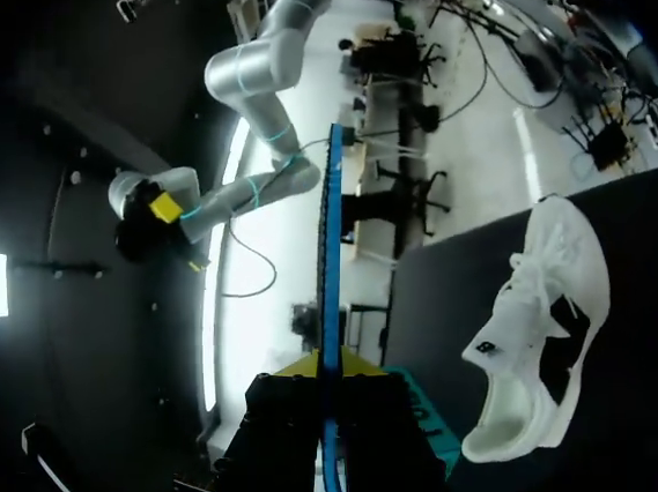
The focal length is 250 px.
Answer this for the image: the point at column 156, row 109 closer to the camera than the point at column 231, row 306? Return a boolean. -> True
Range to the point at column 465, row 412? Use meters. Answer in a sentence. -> The distance from the camera to the point at column 465, row 412 is 0.31 meters.
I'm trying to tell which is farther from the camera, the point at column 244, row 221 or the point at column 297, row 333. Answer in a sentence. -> Depth comparison of the point at column 244, row 221 and the point at column 297, row 333: the farther is the point at column 244, row 221.
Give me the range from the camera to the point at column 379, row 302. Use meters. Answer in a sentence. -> In this image, the depth of the point at column 379, row 302 is roughly 3.17 meters.
